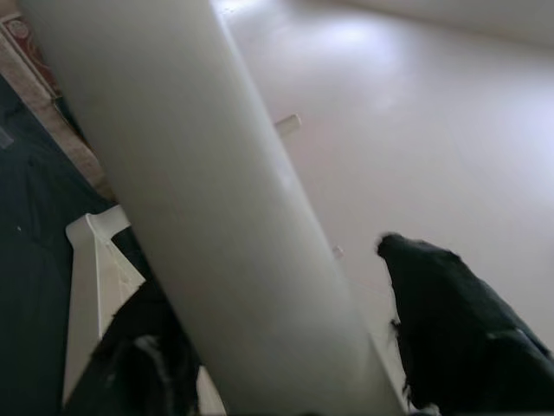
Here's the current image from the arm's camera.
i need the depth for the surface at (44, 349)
329 millimeters

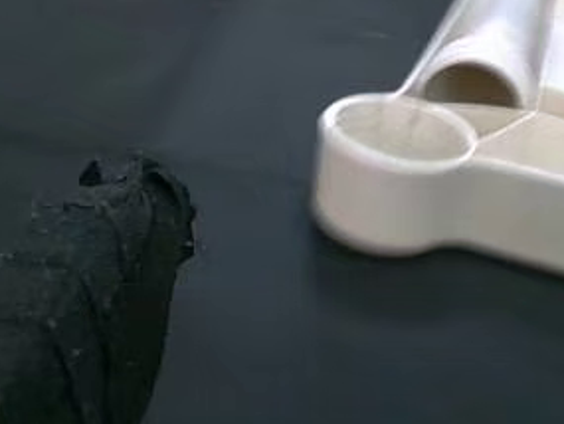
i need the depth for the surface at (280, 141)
343 millimeters

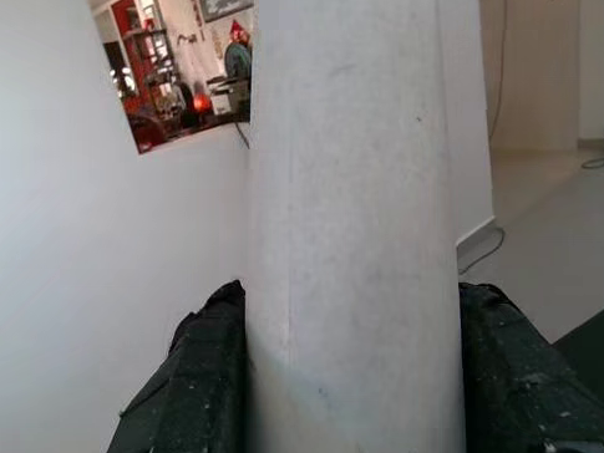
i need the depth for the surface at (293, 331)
69 millimeters

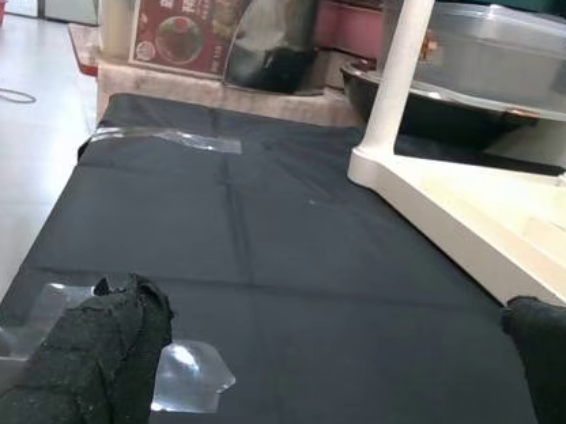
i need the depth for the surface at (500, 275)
452 millimeters

